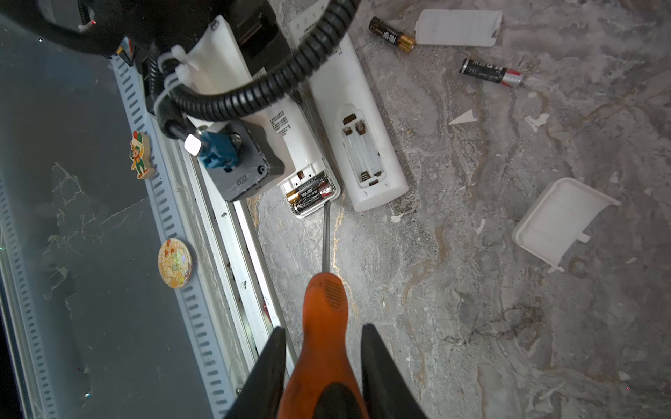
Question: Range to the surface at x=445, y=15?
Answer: Somewhere near 7.5 in.

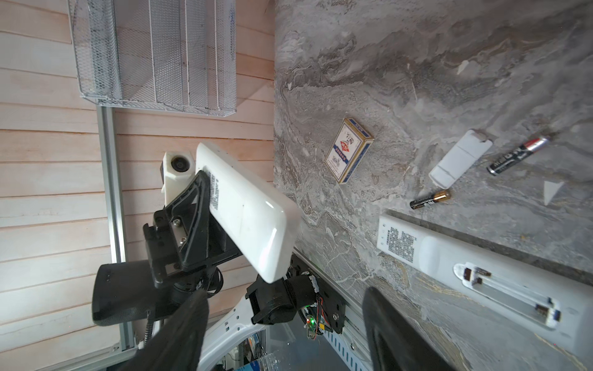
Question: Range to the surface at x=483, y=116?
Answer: Somewhere near 8.0 in.

